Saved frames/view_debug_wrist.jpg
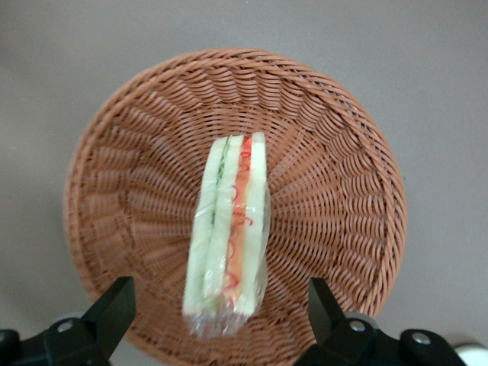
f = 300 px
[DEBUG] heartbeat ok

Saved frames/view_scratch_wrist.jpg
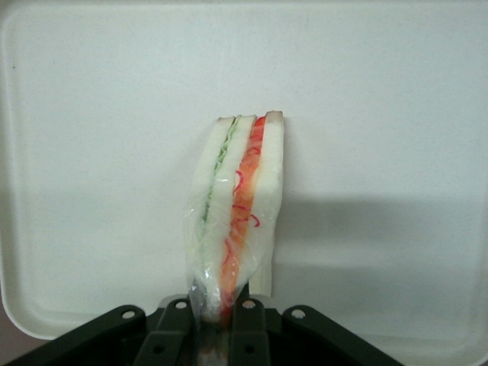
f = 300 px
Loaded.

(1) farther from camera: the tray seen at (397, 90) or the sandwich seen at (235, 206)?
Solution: The tray
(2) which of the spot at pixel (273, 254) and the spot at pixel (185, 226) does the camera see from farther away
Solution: The spot at pixel (273, 254)
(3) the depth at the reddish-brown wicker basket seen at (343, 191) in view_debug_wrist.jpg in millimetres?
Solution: ~272 mm
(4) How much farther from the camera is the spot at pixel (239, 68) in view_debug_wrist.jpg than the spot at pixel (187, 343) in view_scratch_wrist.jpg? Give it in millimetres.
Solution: 138 mm
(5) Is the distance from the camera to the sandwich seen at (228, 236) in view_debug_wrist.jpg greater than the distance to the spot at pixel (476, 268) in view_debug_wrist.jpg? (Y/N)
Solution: N
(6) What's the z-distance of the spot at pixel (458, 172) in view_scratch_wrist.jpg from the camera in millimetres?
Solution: ~206 mm
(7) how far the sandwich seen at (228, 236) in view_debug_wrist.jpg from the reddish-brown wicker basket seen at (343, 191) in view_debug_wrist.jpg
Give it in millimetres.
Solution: ~128 mm
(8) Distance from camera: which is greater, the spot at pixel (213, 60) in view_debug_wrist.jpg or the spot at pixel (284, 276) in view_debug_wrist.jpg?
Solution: The spot at pixel (284, 276) in view_debug_wrist.jpg
